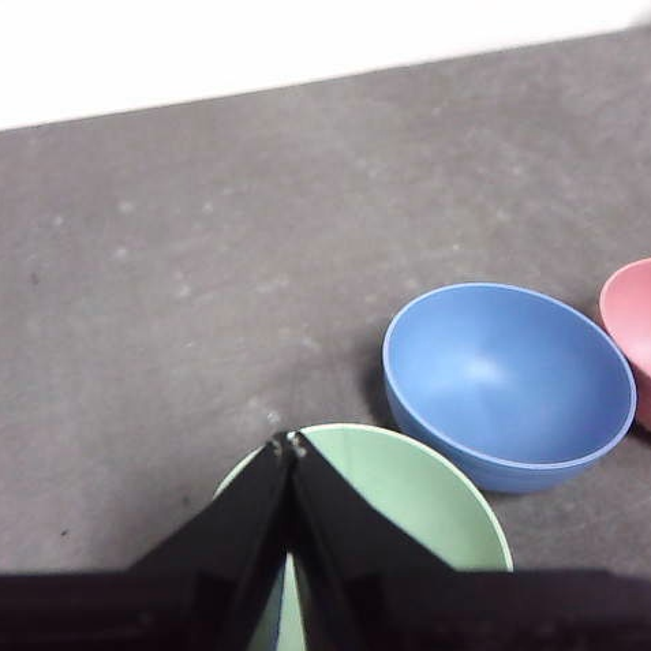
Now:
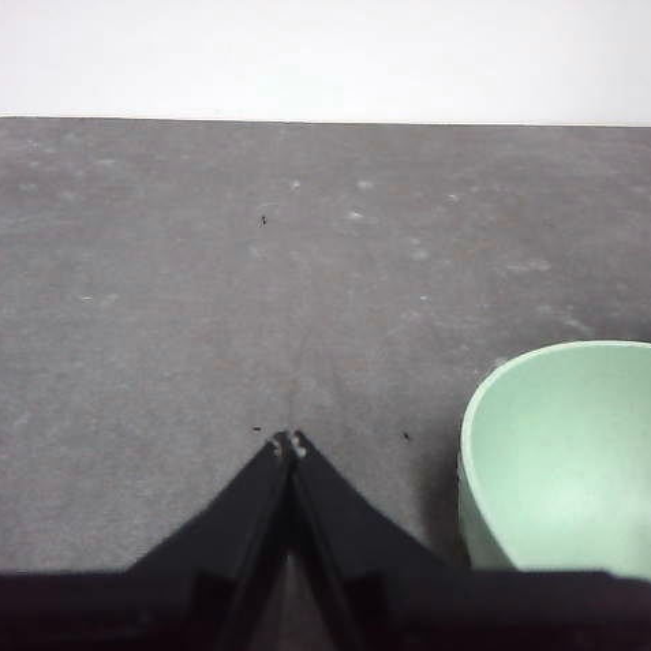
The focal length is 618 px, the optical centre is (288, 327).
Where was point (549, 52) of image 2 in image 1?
[273, 19]
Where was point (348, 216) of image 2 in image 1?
[115, 255]
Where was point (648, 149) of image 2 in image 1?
[373, 104]
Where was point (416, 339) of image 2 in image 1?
[187, 394]
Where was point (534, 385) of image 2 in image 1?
hidden
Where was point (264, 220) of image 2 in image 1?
[34, 279]
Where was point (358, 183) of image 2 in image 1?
[119, 206]
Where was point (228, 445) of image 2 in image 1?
[44, 556]
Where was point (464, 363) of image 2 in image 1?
[226, 410]
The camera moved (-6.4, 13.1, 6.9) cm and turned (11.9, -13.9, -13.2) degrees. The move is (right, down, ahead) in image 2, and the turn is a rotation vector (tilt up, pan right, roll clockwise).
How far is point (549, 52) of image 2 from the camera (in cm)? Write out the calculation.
In image 1: (273, 19)
Lens distortion: small
With the camera's turn undone = (273, 19) rotated by (-11.9, 13.9, 13.2) degrees = (474, 179)
Disparity in y = 179 - 52 = 127 px
Pixels from centre = 179 - 327 = -148 px
Depth = (focal length * move down - pixels from centre * move ahead) / disparity = (618 * 13.1 - (-148) * 6.9) / 127 = (8095.8 - (-1021.2)) / 127 = 9117 / 127 = 71.8 cm
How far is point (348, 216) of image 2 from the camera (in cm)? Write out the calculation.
In image 1: (115, 255)
Lens distortion: small
With the camera's turn undone = (115, 255) rotated by (-11.9, 13.9, 13.2) degrees = (275, 364)
Disparity in y = 364 - 216 = 148 px
Pixels from centre = 364 - 327 = 37 px
Depth = (focal length * move down - pixels from centre * move ahead) / disparity = (618 * 13.1 - 37 * 6.9) / 148 = (8095.8 - 255.3) / 148 = 7840.5 / 148 = 53.0 cm
